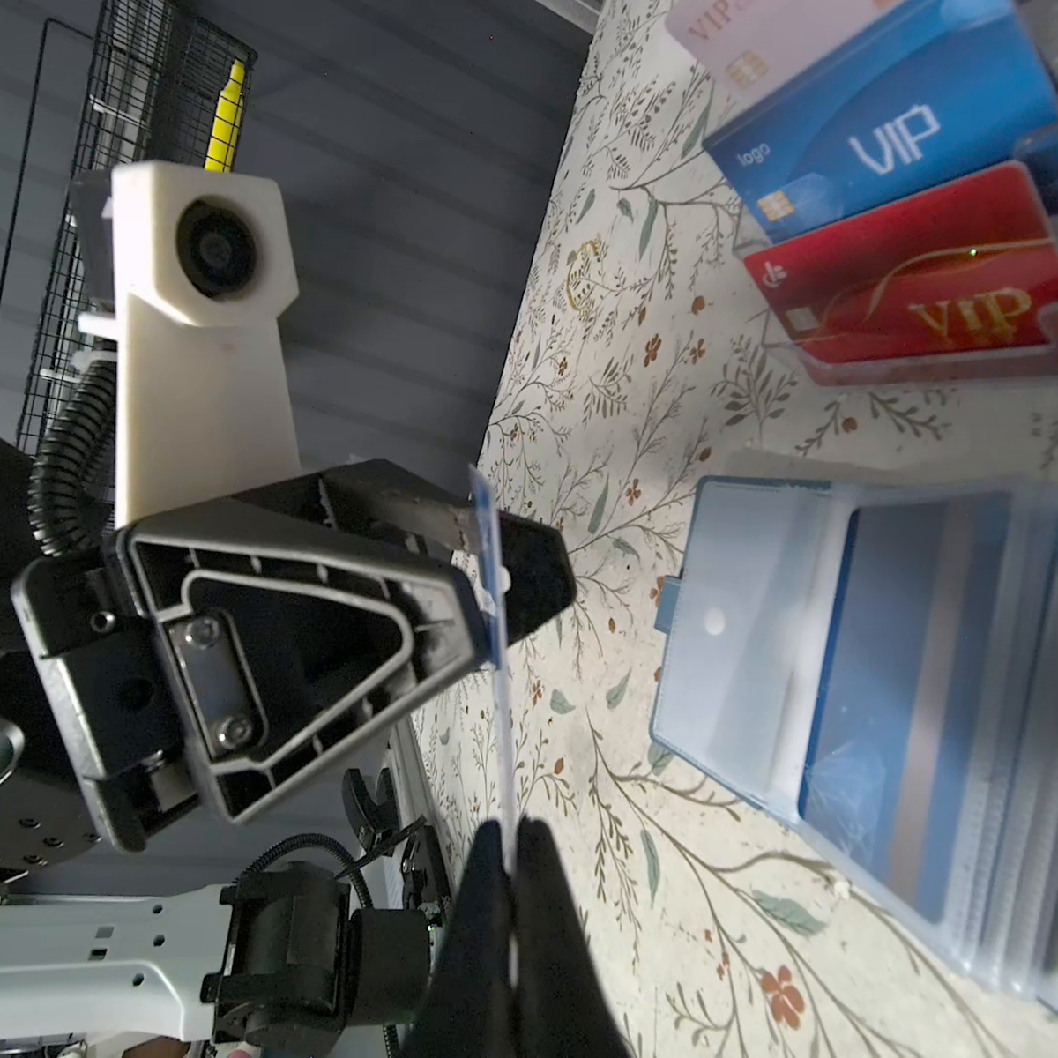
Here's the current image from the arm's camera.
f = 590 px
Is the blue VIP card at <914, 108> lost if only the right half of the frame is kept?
no
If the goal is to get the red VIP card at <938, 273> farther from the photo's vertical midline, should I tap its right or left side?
left
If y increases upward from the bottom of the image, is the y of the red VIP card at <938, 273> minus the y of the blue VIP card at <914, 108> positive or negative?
negative
